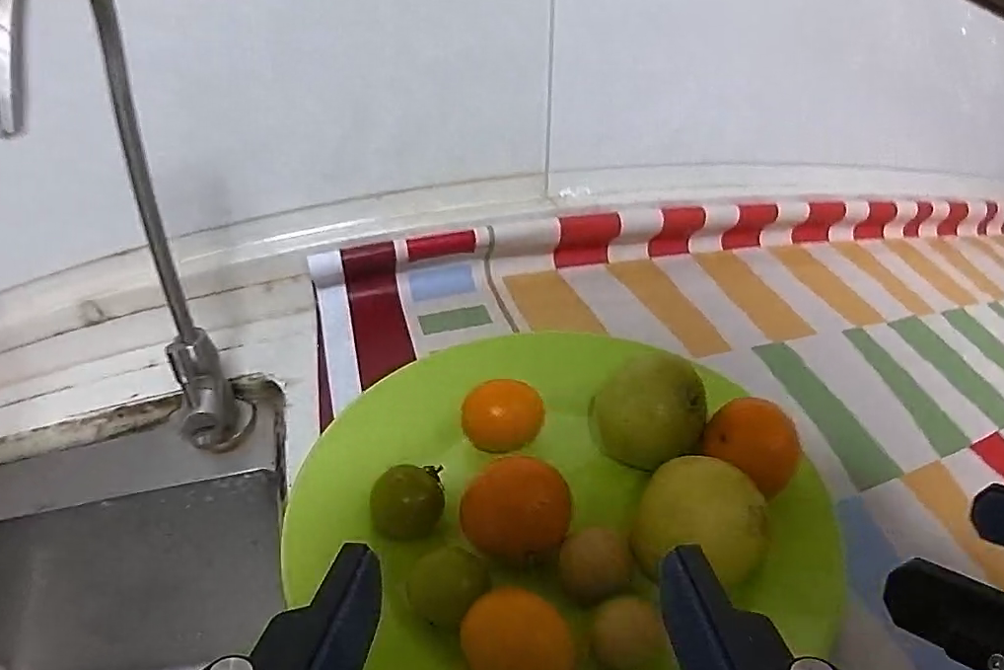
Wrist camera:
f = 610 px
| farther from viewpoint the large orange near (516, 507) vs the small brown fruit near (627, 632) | The large orange |
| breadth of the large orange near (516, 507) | 1.5 inches |
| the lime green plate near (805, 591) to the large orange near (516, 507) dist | 4.5 inches |
